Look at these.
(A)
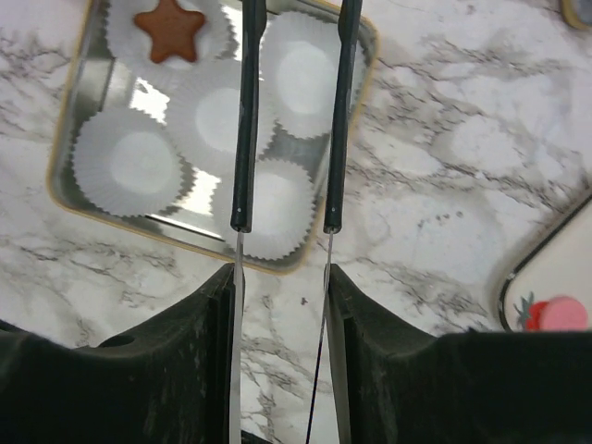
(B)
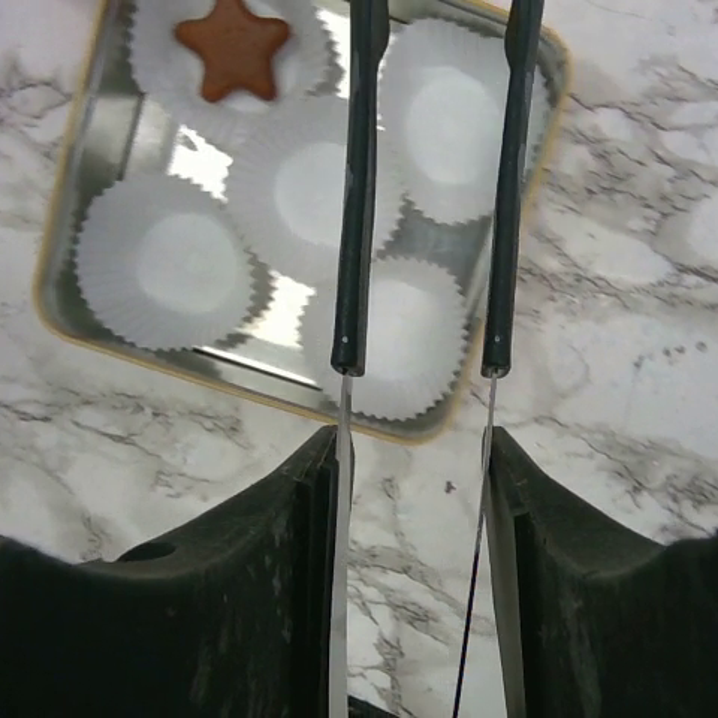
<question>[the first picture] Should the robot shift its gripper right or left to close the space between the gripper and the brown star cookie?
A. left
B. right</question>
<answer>A. left</answer>
